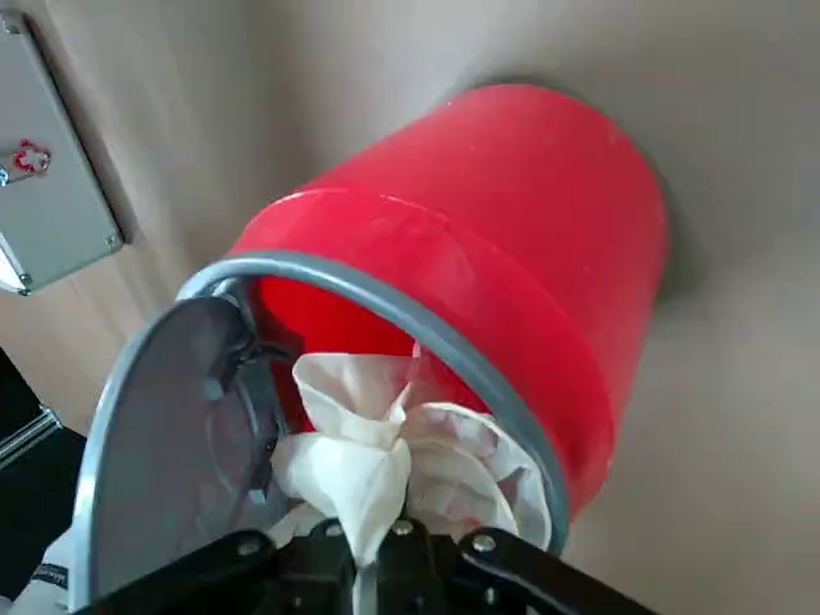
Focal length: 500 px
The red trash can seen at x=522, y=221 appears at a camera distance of 16 centimeters.
